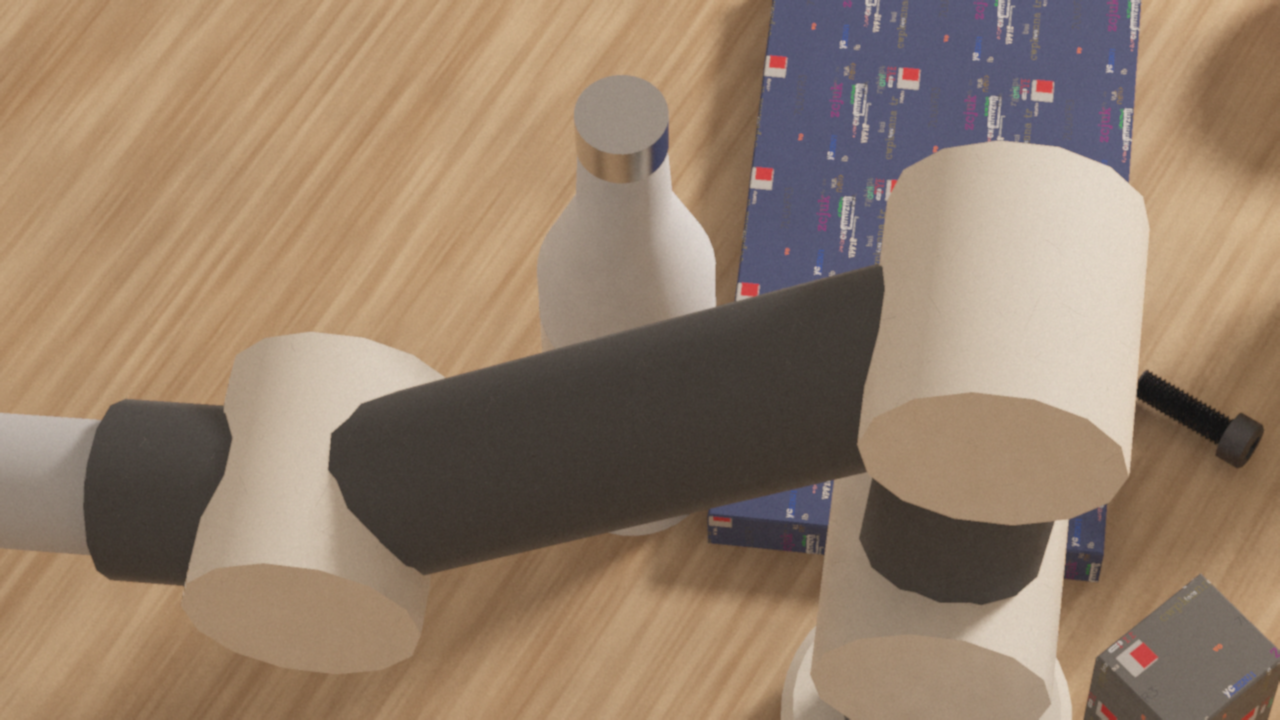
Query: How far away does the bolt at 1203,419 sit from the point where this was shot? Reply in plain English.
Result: 1.42 metres from the camera.
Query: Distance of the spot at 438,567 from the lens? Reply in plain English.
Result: Approximately 1.22 metres.
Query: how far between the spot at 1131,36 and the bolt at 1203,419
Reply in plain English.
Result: 0.16 metres
